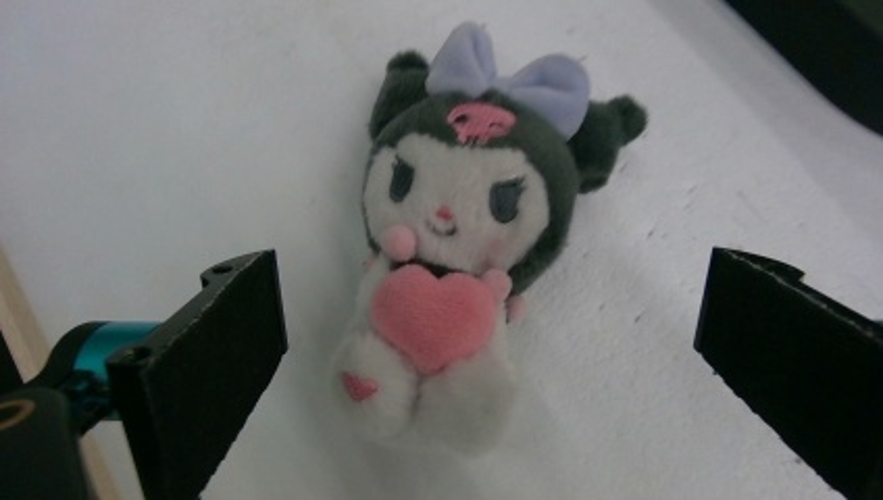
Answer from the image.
i wonder if the pink heart seen at (434, 315) is wider than 60 millimetres
Nope.
